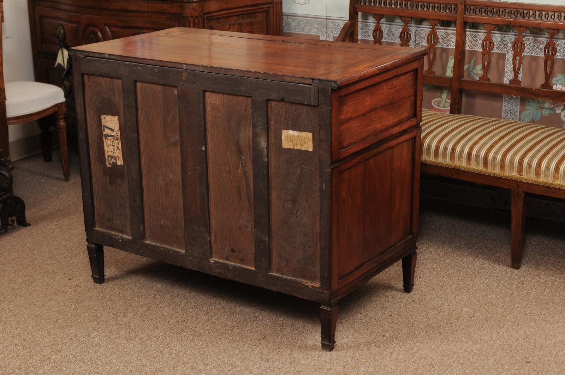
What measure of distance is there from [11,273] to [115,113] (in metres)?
0.87

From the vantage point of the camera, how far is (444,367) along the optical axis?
2.21m

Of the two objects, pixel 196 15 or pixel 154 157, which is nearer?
pixel 154 157

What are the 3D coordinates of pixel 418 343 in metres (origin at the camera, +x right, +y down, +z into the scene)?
(0.45, 0.51, 2.35)

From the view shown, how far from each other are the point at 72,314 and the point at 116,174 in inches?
20.7

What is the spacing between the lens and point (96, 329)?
8.07ft

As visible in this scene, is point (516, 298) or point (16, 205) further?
point (16, 205)

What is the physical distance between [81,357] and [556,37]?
7.77ft

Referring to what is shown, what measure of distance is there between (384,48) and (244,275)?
2.99ft

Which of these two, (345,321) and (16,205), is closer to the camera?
(345,321)

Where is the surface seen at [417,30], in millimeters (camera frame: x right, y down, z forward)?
(658, -766, 3508)

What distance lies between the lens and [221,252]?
244cm

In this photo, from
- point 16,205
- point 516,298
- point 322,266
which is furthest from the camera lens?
point 16,205

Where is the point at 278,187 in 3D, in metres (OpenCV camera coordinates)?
(-0.01, 0.00, 2.24)

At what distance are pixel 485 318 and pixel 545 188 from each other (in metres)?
0.57

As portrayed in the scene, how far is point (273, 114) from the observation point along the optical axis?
2176 millimetres

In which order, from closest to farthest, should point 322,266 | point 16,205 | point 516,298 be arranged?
point 322,266
point 516,298
point 16,205

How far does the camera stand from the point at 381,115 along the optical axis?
228 centimetres

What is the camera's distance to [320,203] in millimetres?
2158

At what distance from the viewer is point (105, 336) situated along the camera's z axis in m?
2.42

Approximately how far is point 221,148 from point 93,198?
654 mm

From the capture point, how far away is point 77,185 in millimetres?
3867

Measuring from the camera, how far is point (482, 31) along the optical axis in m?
3.31
